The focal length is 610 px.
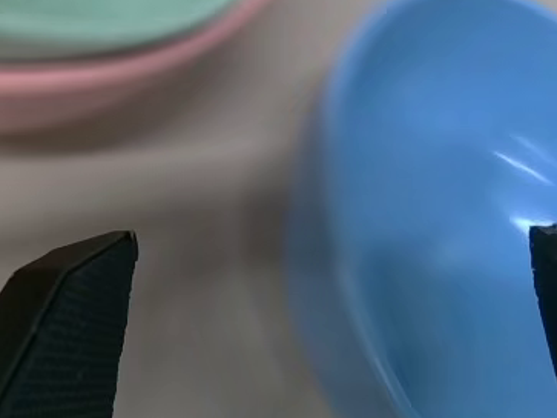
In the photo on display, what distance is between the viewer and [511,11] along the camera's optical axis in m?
0.189

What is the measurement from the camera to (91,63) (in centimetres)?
12.0

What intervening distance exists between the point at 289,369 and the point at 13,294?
86mm

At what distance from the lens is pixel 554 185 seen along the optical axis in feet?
0.682

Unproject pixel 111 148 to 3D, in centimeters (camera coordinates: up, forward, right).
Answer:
(1.4, 14.2, -3.9)

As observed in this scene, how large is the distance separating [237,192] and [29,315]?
0.093 m

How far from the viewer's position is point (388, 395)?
0.419 feet

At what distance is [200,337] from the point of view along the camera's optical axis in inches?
5.50

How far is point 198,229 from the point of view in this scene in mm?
149

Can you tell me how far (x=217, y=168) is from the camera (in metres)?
0.157

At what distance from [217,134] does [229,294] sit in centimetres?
4.2

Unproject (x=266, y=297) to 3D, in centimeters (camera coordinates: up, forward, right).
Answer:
(-2.2, 15.2, -0.3)

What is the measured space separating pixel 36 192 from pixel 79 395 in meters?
0.067

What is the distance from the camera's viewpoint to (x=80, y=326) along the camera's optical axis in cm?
7.6

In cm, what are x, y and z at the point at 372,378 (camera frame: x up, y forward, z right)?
(-3.6, 13.0, 2.0)

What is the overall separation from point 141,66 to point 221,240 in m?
0.047

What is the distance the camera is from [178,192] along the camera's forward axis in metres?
0.150
